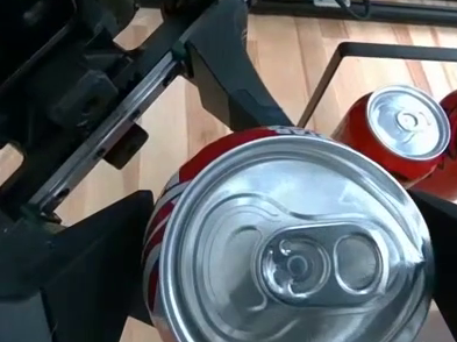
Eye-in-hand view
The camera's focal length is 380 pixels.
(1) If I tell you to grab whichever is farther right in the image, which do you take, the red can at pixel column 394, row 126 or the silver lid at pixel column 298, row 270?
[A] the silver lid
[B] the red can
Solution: [B]
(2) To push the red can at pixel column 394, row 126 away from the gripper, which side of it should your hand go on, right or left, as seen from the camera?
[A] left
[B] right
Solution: [A]
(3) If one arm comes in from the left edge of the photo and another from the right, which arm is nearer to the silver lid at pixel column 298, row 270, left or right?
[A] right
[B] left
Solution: [A]
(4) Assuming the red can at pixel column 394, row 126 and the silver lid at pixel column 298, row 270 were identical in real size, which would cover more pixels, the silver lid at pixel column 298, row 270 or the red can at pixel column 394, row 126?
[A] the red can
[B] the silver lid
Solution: [B]
